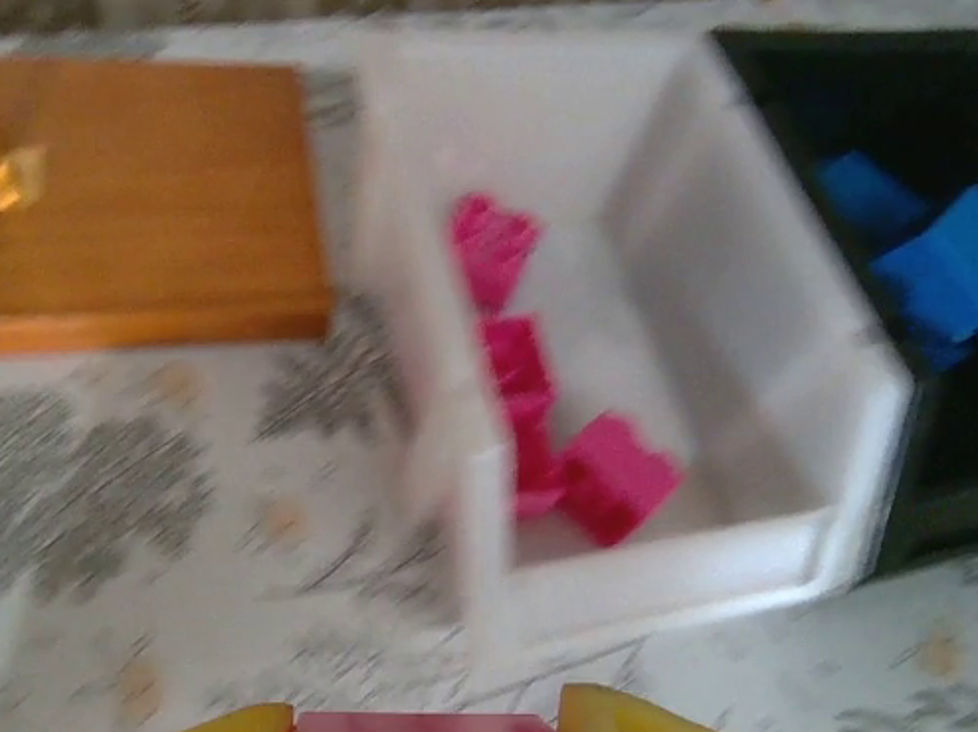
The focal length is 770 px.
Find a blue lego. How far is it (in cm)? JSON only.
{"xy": [880, 206], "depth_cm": 29.7}
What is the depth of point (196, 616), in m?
0.221
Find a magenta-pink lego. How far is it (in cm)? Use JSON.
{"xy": [620, 481], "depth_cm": 22.4}
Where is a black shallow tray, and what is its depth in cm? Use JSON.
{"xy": [929, 101], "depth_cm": 29.3}
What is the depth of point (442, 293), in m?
0.188
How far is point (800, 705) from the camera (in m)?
0.238
